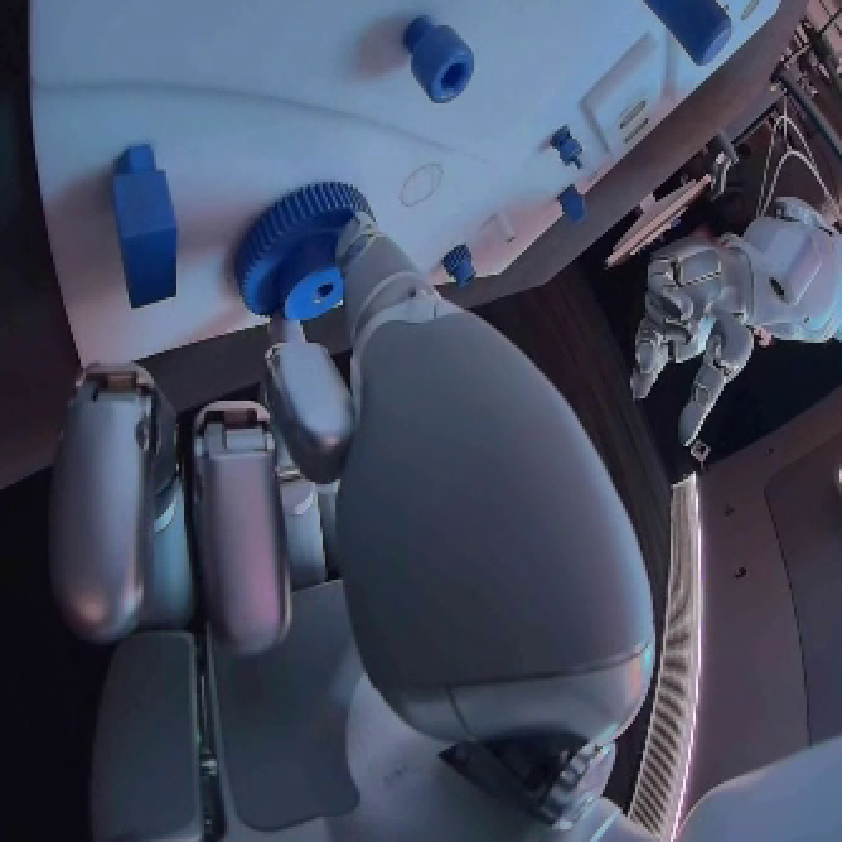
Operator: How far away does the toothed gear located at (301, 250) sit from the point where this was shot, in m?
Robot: 0.119 metres
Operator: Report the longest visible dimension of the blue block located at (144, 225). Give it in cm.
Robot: 3.1 centimetres
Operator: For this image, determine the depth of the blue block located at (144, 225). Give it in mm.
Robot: 57 millimetres
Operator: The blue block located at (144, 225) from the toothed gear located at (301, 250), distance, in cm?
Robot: 6.7 centimetres
